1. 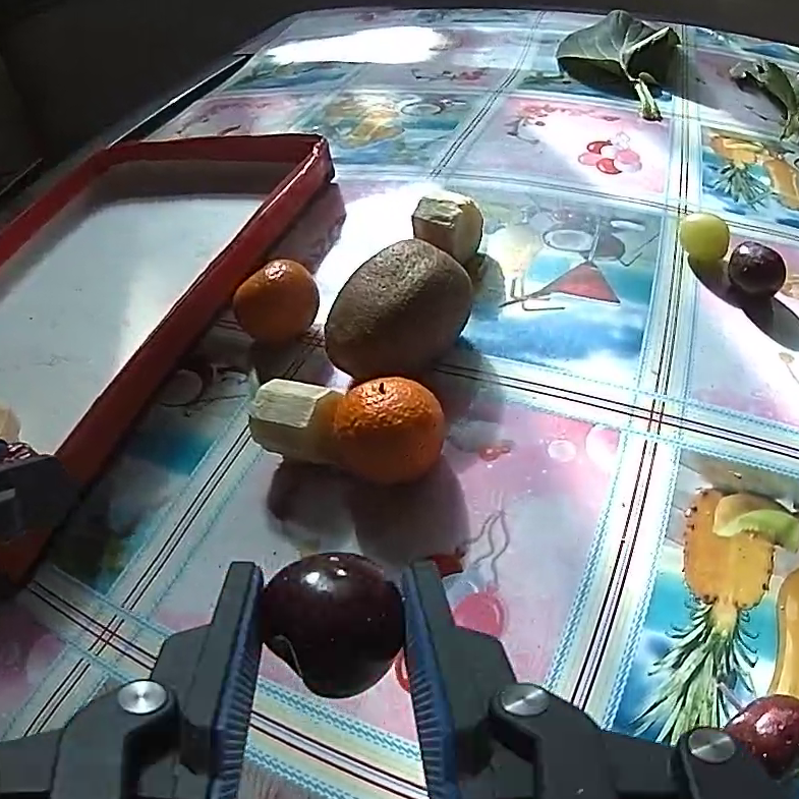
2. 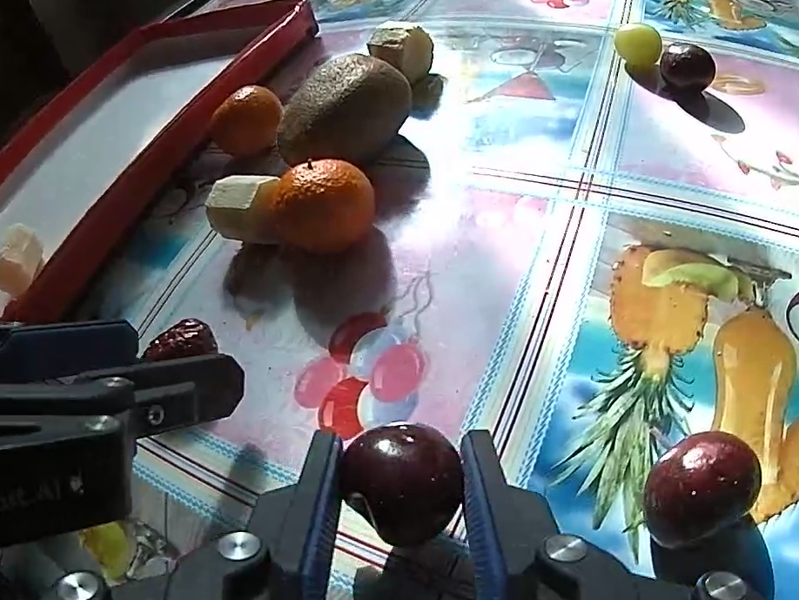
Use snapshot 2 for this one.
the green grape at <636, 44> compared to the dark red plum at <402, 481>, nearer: dark red plum
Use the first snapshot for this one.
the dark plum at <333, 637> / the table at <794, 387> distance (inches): 8
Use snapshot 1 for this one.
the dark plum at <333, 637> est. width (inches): 1
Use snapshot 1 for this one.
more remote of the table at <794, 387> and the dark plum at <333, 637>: table
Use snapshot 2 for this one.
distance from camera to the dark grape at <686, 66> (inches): 8
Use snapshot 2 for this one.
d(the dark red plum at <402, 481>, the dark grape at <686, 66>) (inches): 9
